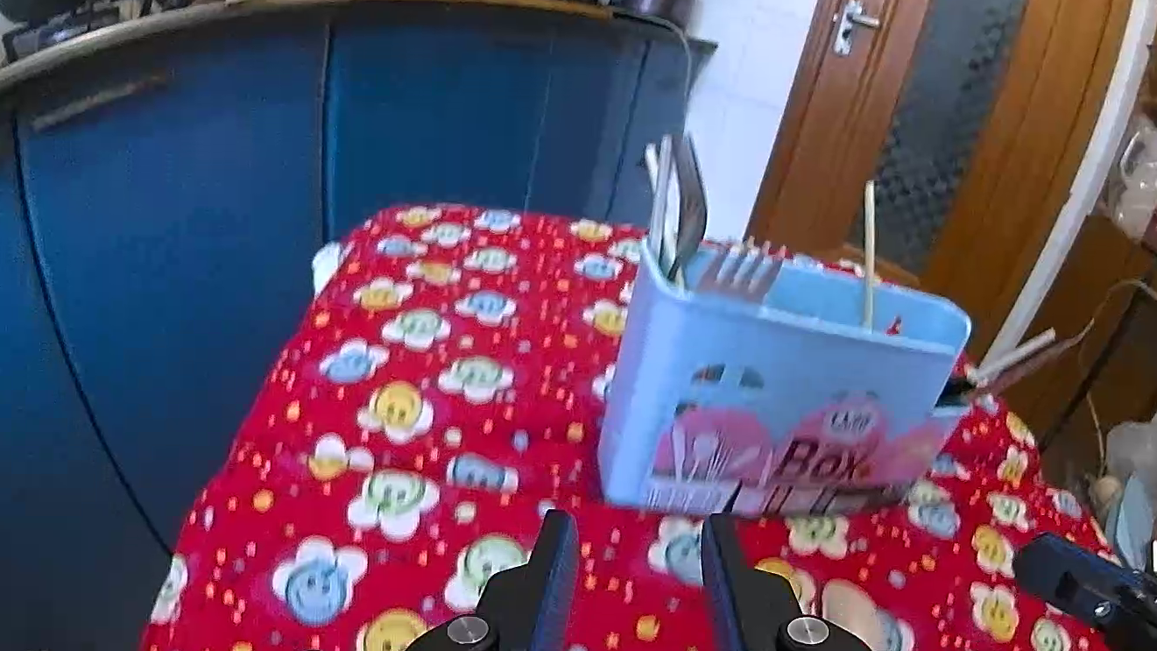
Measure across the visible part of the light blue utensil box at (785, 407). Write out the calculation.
Physical span ≈ 13.0 cm
Edges: (770, 515), (806, 260)
Span in pixels = √((806 − 770)² + (515 − 260)²) = 258 px
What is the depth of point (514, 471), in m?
0.268
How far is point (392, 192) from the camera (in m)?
0.680
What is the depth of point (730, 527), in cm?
11.3
